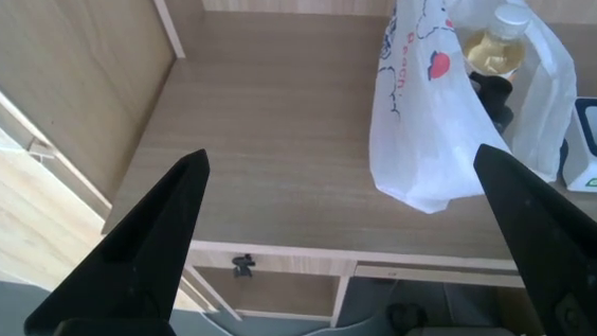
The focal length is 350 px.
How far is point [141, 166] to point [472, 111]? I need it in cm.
40.5

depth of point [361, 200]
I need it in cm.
44.1

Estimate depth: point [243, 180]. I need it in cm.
46.1

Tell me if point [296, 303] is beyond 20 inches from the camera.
yes

